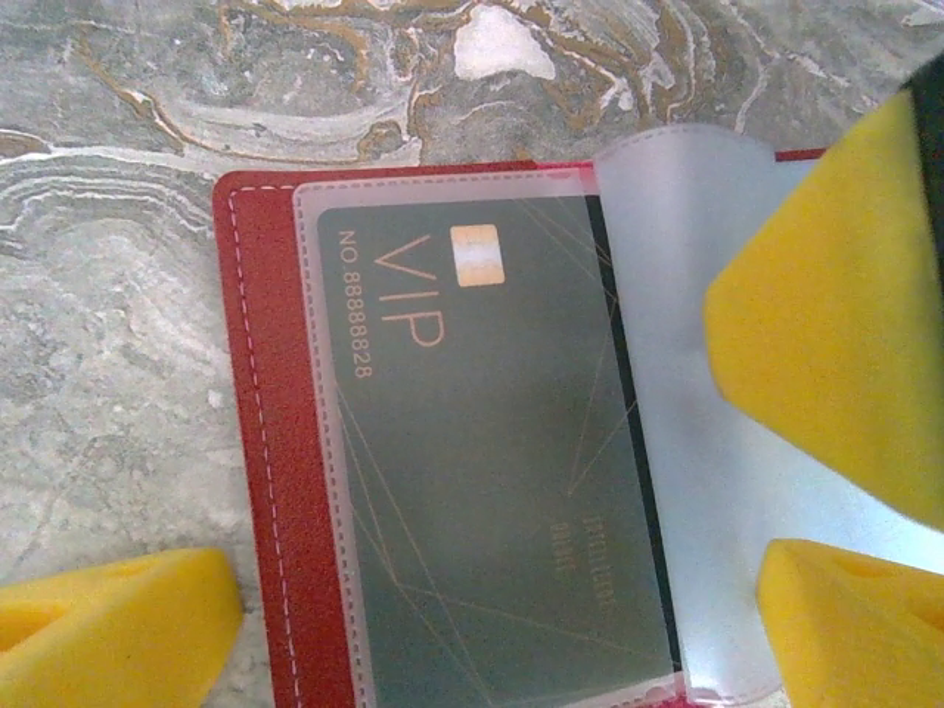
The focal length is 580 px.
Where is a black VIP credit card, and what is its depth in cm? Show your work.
Position in the image: (509, 556)
Edges: (346, 471), (639, 433)
Size in the image = √((639 - 346)² + (471 - 433)²) = 295 px
Physical size ≈ 5.1 cm
Distance = focal length × physical size / size in the image = 580 × 5.1 / 295 = 10.0 cm
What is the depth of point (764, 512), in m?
0.105
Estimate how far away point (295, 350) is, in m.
0.093
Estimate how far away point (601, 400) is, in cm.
10.2
